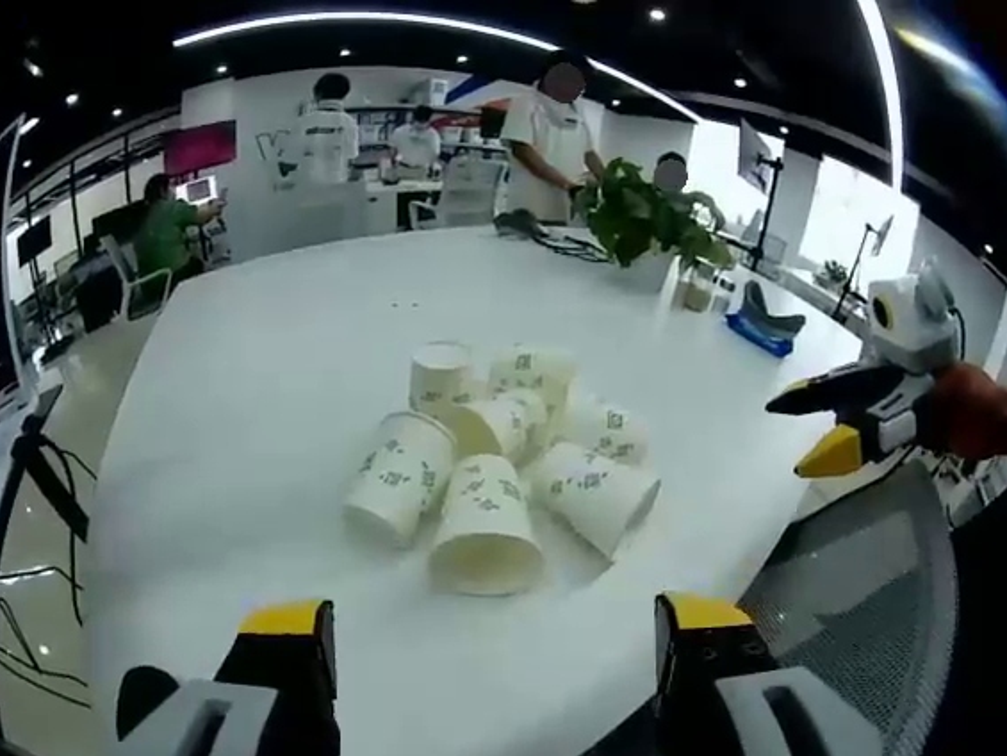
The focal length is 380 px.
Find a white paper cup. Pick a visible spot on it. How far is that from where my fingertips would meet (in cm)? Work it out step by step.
Where the fingertips would meet: pixel (484, 574), depth ~ 12.4 cm
White paper cup: pixel (603, 498), depth ~ 25.4 cm
Ahead = object depth - fingertip depth = 25.4 - 12.4 = 13.0 cm
Right of the fingertips ~ 8.1 cm
Down from the fingertips ~ -0.2 cm
Distance = sqrt(ahead**2 + right**2 + down**2) = sqrt(13.0**2 + 8.1**2 + (-0.2)**2) = 15.3 cm
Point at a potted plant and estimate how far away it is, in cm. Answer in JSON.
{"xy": [647, 227], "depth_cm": 69.5}
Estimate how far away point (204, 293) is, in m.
0.650
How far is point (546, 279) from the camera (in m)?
0.775
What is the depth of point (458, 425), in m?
0.297
